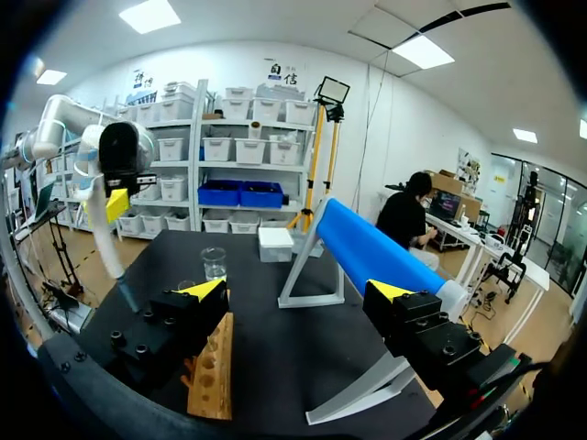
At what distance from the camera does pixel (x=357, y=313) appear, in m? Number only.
0.41
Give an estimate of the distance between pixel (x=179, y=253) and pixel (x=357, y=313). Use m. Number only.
0.57
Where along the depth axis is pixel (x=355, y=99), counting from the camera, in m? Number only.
2.21
